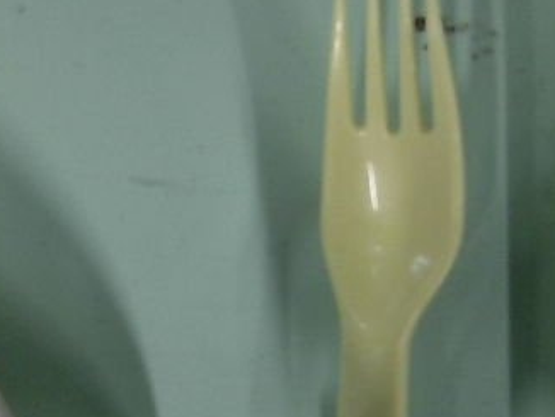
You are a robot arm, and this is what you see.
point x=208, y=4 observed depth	6.0 inches
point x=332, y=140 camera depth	5.7 inches
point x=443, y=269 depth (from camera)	5.6 inches
